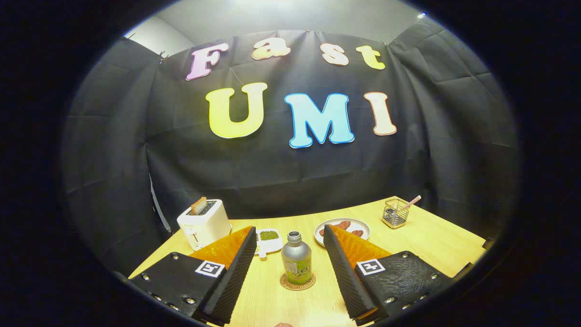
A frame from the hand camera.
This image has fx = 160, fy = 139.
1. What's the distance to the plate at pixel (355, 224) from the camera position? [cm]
52.0 cm
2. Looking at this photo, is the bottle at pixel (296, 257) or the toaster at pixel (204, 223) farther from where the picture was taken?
the toaster
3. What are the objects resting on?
A light wooden table.
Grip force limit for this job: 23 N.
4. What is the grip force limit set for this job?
23 N
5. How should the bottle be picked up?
Grip its sides gently, keeping it upright.
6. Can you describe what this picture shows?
Two gripper fingers reach over a table holding a grey bottle, a white toaster, plates and a wire basket, with colourful letters on a black curtain behind.
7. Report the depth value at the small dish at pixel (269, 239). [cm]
49.7 cm
